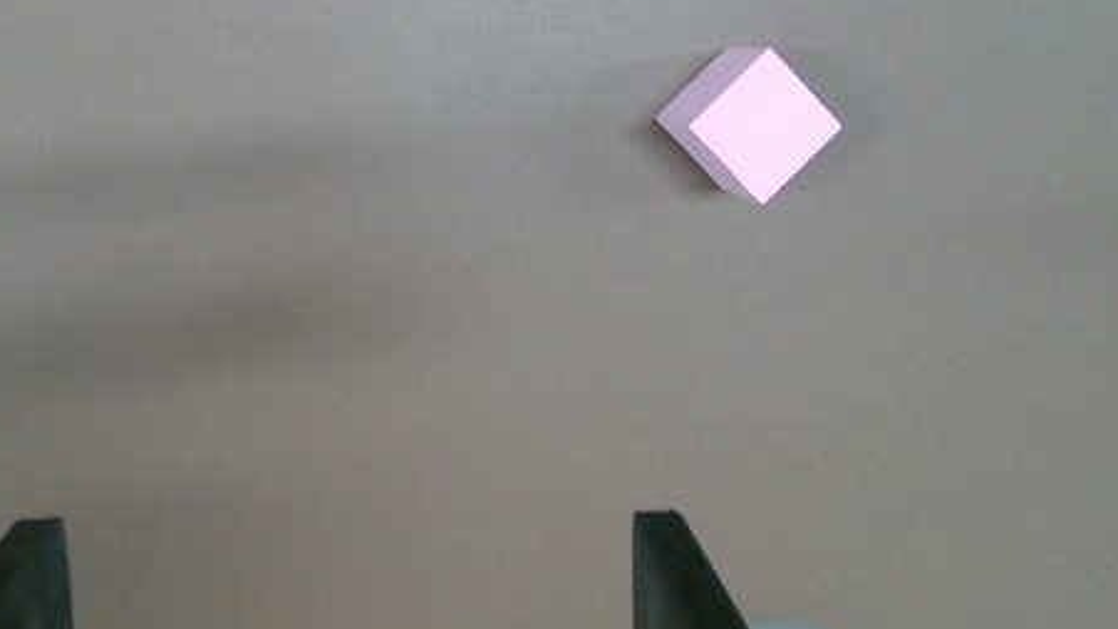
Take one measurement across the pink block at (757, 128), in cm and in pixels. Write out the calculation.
Real size ≈ 7.4 cm
Opposite edges: (702, 74), (799, 170)
Apparent size = √((799 − 702)² + (170 − 74)²) = 136 px
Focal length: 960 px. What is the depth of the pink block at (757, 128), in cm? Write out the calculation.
Distance from the camera = focal length × real size / apparent size = 960 × 7.4 / 136 = 52.2 cm
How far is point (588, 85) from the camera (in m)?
0.56
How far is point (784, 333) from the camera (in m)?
0.58
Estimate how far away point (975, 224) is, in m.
0.57
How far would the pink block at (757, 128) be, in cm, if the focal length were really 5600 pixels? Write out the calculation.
Distance from the camera = focal length × real size / apparent size = 5600 × 7.4 / 136 = 304.7 cm
